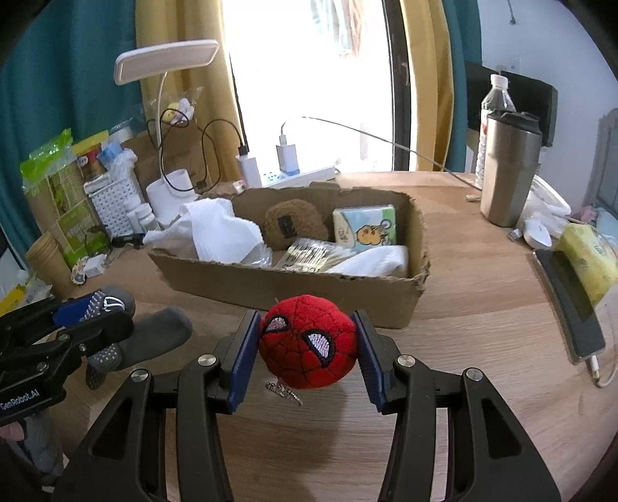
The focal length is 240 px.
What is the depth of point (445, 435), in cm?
10.8
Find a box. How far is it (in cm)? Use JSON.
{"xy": [294, 288], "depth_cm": 17.2}
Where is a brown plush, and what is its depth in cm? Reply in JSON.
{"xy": [296, 224], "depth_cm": 25.1}
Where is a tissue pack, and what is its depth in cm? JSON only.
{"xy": [365, 226], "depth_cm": 23.3}
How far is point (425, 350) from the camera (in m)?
0.165
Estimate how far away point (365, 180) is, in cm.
42.2
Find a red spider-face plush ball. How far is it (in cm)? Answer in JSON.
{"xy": [307, 344], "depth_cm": 9.8}
